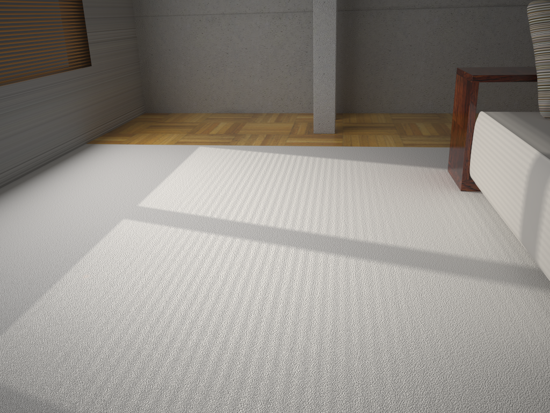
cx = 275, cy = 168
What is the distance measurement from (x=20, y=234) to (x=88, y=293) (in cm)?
83

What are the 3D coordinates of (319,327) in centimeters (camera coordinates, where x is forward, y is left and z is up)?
(173, -16, -58)

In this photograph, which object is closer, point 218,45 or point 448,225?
point 448,225

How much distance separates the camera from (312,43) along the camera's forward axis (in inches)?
202

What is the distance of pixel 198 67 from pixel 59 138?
1.94 metres

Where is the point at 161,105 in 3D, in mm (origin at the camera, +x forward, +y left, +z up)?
(5577, 1328, 743)

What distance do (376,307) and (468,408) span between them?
20.7 inches

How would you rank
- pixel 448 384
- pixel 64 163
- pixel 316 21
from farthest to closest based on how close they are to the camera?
pixel 316 21 > pixel 64 163 > pixel 448 384

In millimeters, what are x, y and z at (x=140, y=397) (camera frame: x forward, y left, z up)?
(1437, 407, -691)

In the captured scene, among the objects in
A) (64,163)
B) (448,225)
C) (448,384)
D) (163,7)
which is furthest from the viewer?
(163,7)

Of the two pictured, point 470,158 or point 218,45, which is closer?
point 470,158

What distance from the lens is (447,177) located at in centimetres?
322

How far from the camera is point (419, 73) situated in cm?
508

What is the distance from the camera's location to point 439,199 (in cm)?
285

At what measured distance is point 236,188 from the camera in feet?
10.3

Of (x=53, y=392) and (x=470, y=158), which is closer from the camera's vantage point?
(x=53, y=392)

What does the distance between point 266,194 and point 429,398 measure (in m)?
1.76

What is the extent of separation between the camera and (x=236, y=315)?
1.81 metres

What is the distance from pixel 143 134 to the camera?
15.2ft

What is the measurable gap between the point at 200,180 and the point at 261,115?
2177mm

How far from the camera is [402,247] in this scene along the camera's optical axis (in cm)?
229

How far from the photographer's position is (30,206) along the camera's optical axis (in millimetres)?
2928

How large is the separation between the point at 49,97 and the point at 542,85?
11.3 feet
